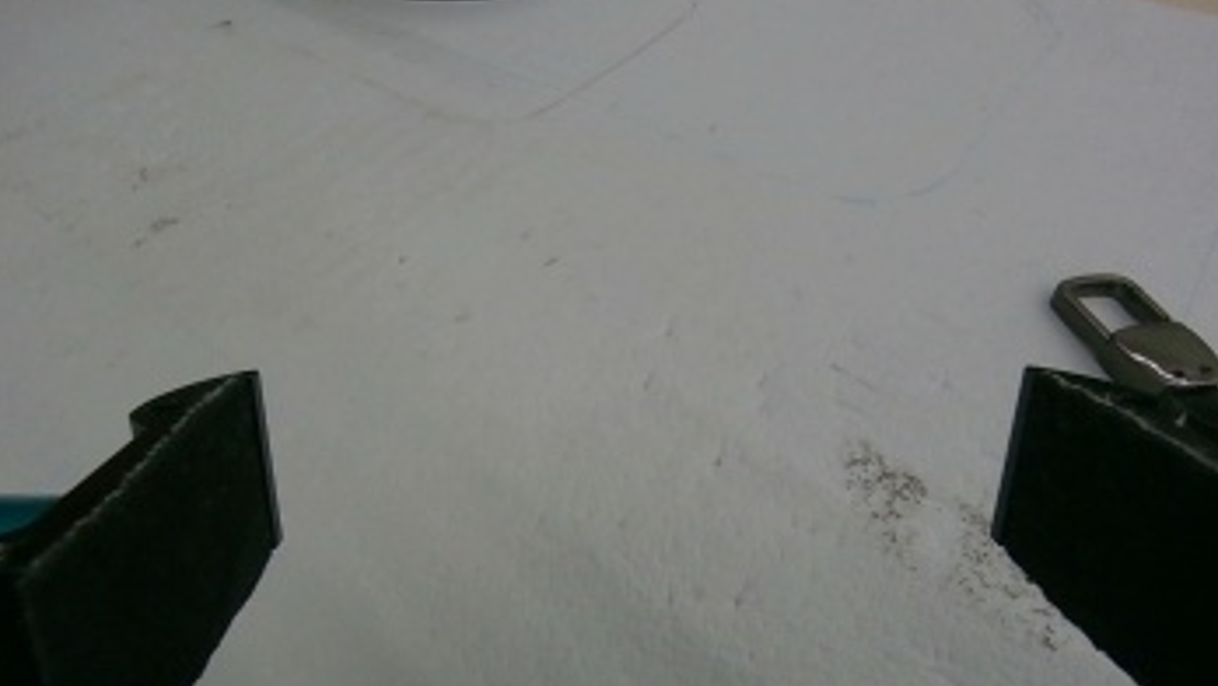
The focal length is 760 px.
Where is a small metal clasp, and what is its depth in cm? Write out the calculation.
Pixel: (1153, 355)
Endpoints: (1065, 282), (1192, 387)
Size in the image = sqrt((1192 - 1065)^2 + (387 - 282)^2) = 165 px
True size ≈ 4.0 cm
Distance = focal length * true size / size in the image = 760 * 4.0 / 165 = 18.4 cm
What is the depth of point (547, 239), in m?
0.229
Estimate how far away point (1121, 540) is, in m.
0.074
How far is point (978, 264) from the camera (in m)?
0.213
